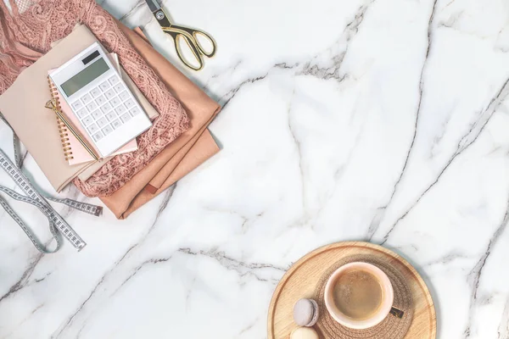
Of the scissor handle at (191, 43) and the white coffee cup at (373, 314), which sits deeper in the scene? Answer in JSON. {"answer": "scissor handle"}
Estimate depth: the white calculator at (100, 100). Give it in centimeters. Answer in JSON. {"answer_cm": 102.1}
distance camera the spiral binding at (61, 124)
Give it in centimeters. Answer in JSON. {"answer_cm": 103.2}
